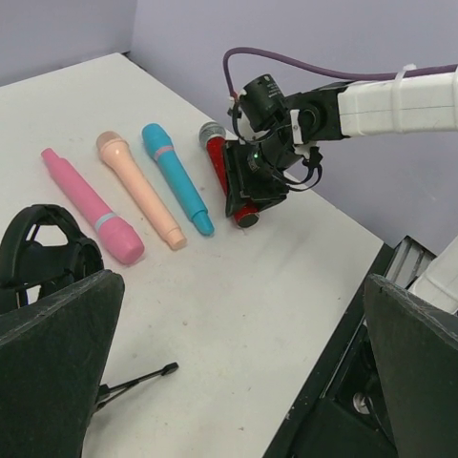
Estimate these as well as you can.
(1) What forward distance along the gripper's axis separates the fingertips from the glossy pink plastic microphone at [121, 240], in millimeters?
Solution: 262 mm
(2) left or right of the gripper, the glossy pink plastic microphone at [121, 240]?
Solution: Left
